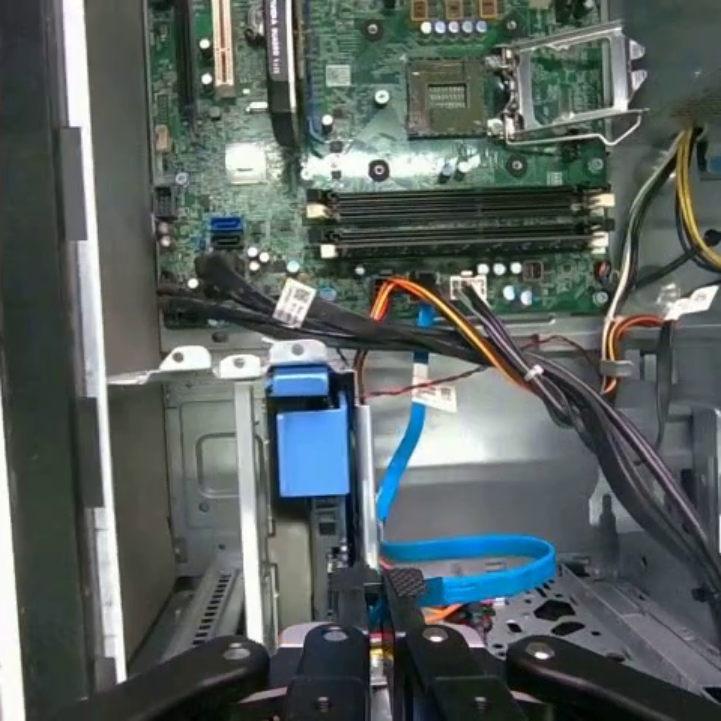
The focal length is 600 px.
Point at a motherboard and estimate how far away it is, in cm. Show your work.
Position in the image: (334, 149)
Edge pixels: (152, 157), (607, 157)
Size in pixels = 607 − 152 = 455 px
True size ≈ 24.6 cm
Distance from the camera = focal length × true size / size in pixels = 600 × 24.6 / 455 = 32.4 cm
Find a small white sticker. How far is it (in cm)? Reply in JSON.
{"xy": [298, 296], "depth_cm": 24.9}
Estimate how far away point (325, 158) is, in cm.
32.0
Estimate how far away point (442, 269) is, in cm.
31.6
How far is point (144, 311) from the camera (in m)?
0.289
